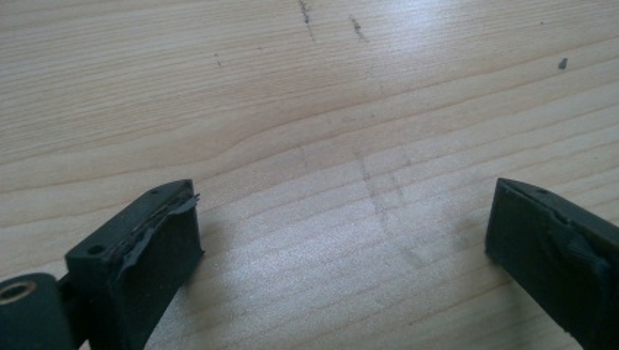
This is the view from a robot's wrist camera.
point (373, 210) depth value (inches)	4.3
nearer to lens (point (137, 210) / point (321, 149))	point (137, 210)
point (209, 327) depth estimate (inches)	3.7
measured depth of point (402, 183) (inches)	4.5
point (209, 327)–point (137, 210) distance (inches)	1.8
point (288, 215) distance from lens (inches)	4.3
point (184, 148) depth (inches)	4.6
